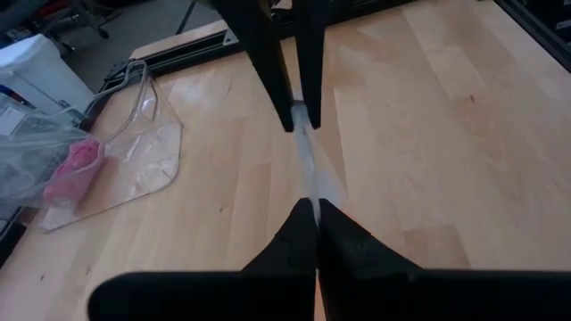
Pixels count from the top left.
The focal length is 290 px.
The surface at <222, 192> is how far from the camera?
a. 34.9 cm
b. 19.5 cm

a. 34.9 cm

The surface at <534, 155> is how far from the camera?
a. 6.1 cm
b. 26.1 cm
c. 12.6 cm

b. 26.1 cm

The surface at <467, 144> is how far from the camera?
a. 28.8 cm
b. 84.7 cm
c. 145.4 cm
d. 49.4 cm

a. 28.8 cm

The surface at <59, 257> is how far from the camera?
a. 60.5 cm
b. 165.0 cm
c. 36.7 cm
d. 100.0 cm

c. 36.7 cm

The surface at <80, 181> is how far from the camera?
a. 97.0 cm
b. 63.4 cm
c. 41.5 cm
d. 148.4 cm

c. 41.5 cm

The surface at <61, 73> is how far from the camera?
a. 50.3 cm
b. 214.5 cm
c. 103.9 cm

b. 214.5 cm

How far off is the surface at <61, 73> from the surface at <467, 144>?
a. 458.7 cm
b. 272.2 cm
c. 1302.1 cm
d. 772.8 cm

b. 272.2 cm

